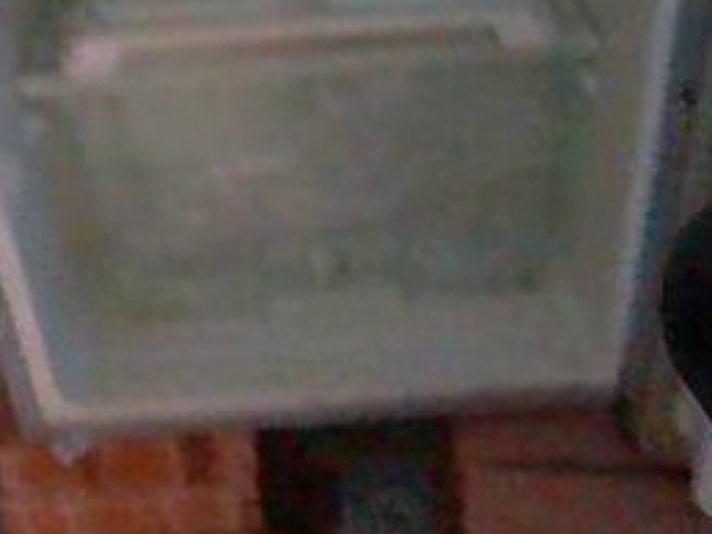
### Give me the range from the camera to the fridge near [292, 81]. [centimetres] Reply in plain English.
Approximately 74.2 cm.

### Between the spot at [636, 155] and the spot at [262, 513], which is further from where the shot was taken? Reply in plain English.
the spot at [262, 513]

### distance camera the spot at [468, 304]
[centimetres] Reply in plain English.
Maybe 85.4 cm.

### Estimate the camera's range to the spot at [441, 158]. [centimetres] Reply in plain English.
79.2 cm, roughly.

